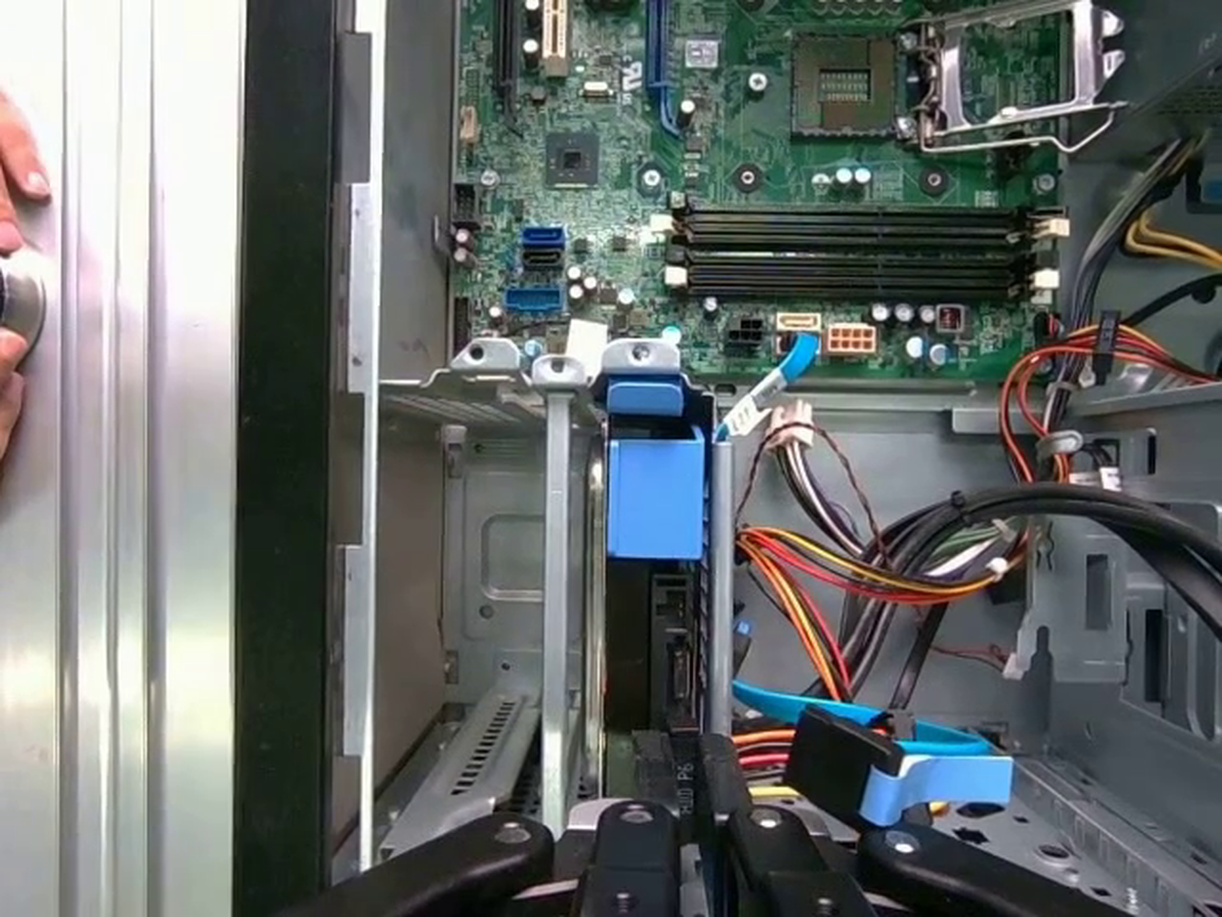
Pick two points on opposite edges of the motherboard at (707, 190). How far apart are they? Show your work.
True size ≈ 24.5 cm
Opposite edges: (453, 190), (1058, 190)
Apparent size = 1058 − 453 = 605 px
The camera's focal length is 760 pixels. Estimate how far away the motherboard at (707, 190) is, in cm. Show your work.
Depth = focal length × true size ÷ apparent size = 760 × 24.5 ÷ 605 = 30.8 cm
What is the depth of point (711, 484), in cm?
17.7
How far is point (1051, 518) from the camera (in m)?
0.262
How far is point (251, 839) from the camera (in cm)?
15.3
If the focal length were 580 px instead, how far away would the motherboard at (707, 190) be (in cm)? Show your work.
Depth = focal length × true size ÷ apparent size = 580 × 24.5 ÷ 605 = 23.5 cm
